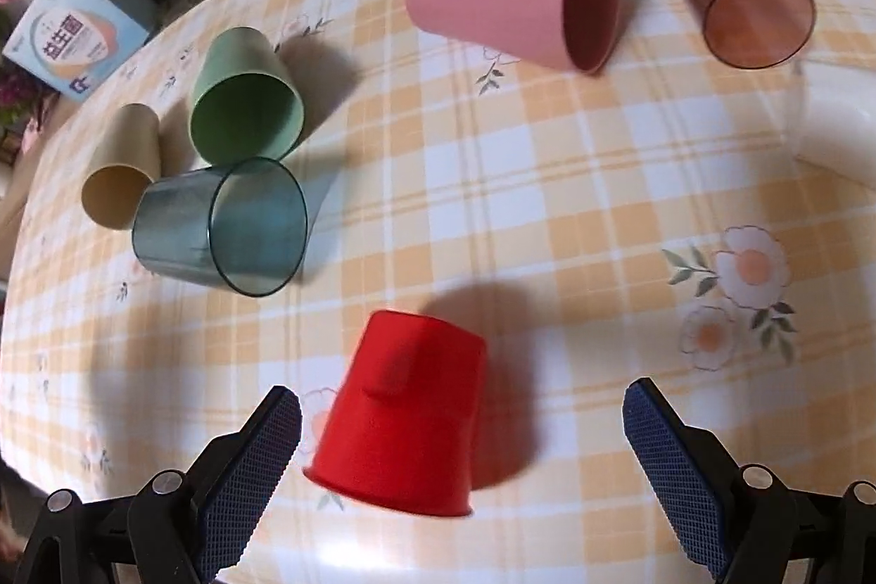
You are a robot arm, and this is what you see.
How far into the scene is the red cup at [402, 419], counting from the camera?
13.4 centimetres from the camera.
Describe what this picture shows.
Several cups of different colours lie on a checked, floral tablecloth, with a red one near the open jaws of a black gripper and a light blue box in the top left corner.
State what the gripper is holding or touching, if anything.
Nothing; its jaws are open.
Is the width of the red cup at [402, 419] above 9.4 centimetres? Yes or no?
no
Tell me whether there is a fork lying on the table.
No, there is no fork in view on the table.
